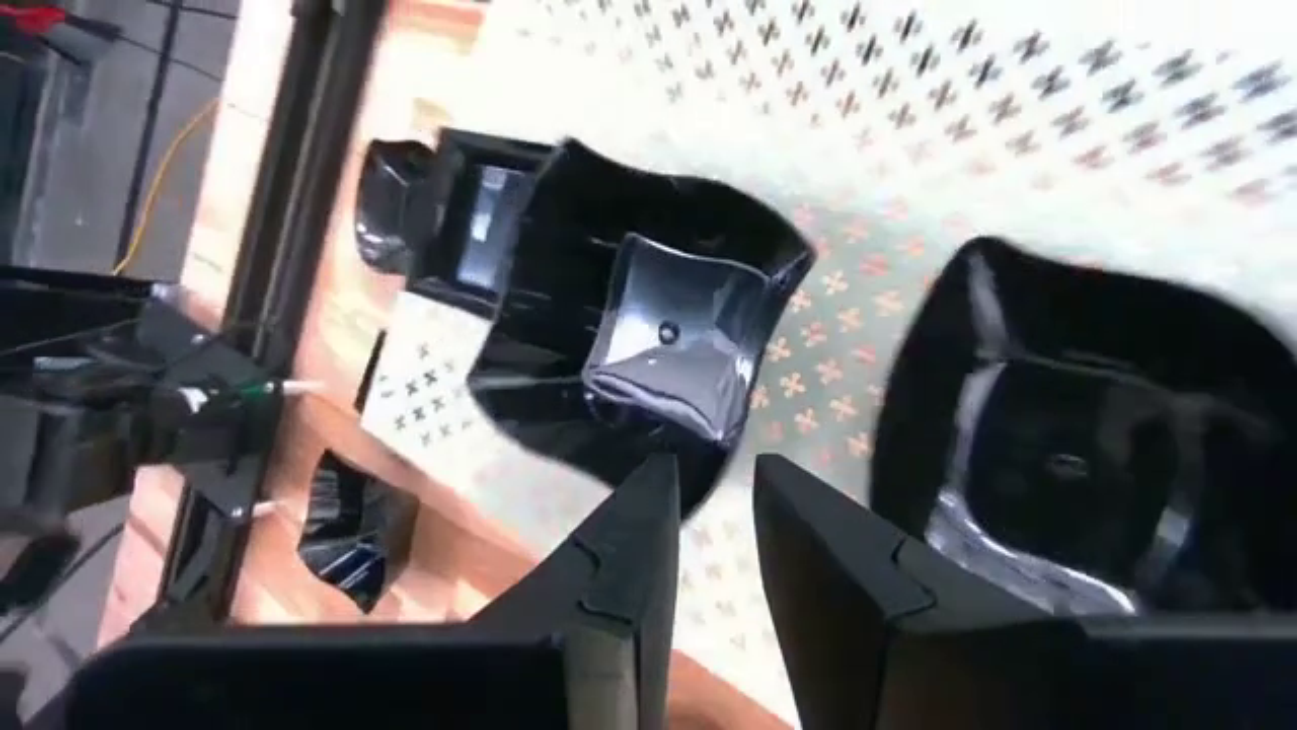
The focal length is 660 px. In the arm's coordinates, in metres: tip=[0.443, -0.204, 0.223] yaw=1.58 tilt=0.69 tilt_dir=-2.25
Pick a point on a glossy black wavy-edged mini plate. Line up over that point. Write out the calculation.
Glossy black wavy-edged mini plate: pixel (659, 266)
Where the gripper would land: (868, 445)
Gap right in the image ~ -0.050 m
Gap up in the image ~ 0.050 m
Image right, in the arm's axes = (cos(yaw), sin(yaw)) = (cos(1.58), sin(1.58)) = (-0.009, 1.000)
Image up, in the arm's axes = (-sin(yaw), cos(yaw)) = (-1.000, -0.009)
Move = gap right * image right + gap up * image up = -0.050 * (-0.009, 1.000) + 0.050 * (-1.000, -0.009) = (-0.050, -0.050) m
Target = tip + move = (0.443, -0.204) + (-0.050, -0.050) = (0.393, -0.254) m
Distance to move = sqrt((-0.050)**2 + (-0.050)**2) = 0.071 m
Lined up before moving (within 0.02 m)? 0.071 >= 0.02, so no
